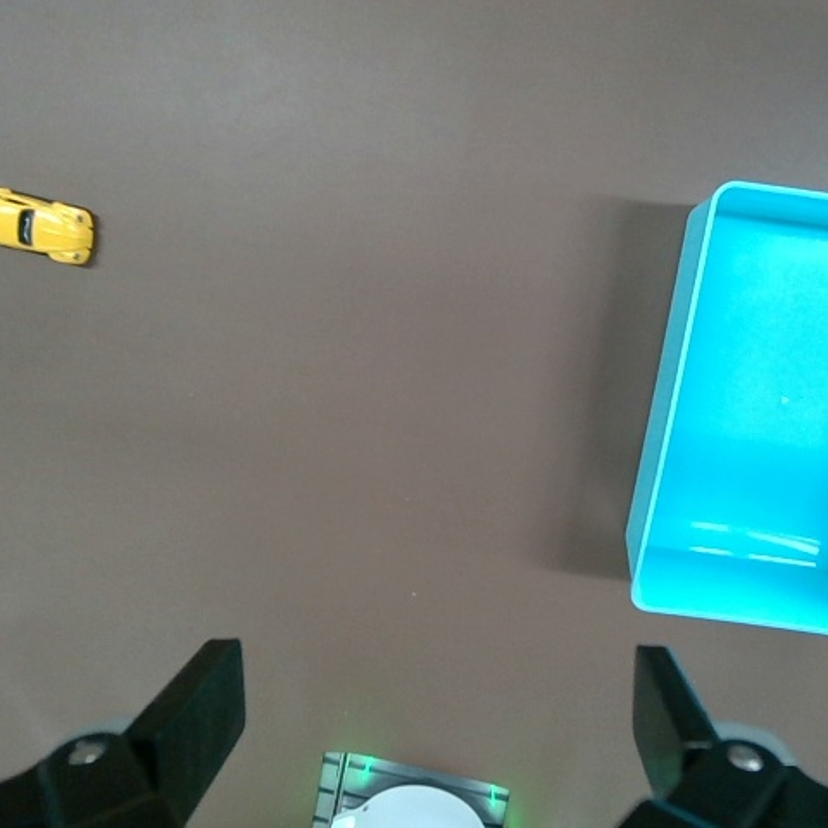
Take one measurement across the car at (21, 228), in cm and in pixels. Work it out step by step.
Physical span: about 4.4 cm
Endpoints: (17, 247), (30, 196)
Apparent span = sqrt((30 - 17)^2 + (247 - 196)^2) = 53 px
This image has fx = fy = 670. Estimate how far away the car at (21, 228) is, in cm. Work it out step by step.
Depth = focal length * physical span / apparent span = 670 * 4.4 / 53 = 55.6 cm
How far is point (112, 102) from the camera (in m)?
0.537
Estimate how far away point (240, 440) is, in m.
0.604
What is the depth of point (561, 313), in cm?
56.0
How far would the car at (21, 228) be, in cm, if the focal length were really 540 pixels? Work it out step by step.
Depth = focal length * physical span / apparent span = 540 * 4.4 / 53 = 44.8 cm
